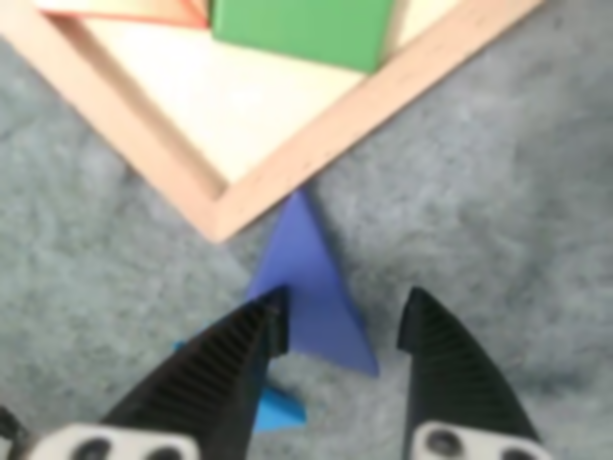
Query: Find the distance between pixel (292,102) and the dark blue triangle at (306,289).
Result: 5.2 cm
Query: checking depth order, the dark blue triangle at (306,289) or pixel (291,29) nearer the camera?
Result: Pixel (291,29)
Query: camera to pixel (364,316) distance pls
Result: 13.4 cm
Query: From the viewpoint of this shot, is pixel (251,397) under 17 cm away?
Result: Yes
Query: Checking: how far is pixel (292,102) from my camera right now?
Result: 10.5 cm
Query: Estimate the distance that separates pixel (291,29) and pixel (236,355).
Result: 7.2 cm
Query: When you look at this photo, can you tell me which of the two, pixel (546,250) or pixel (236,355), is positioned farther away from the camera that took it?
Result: Pixel (546,250)
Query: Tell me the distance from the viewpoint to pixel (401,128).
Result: 11.1 cm
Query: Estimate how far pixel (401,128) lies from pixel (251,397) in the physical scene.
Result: 7.6 cm
